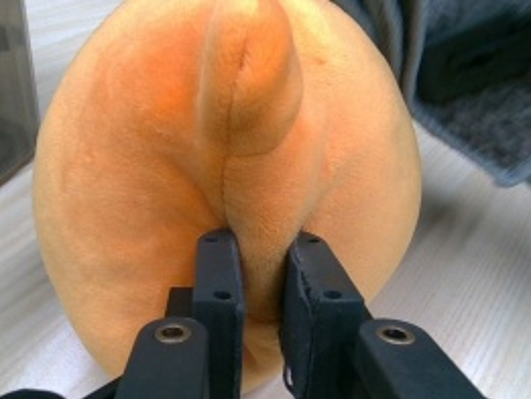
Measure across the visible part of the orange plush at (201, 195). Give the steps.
True size ≈ 10.2 cm
Opposite edges: (35, 195), (418, 195)
Apparent size = 418 − 35 = 383 px
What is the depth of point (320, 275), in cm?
8.3
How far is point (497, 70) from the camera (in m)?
0.152
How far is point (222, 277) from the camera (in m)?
0.083
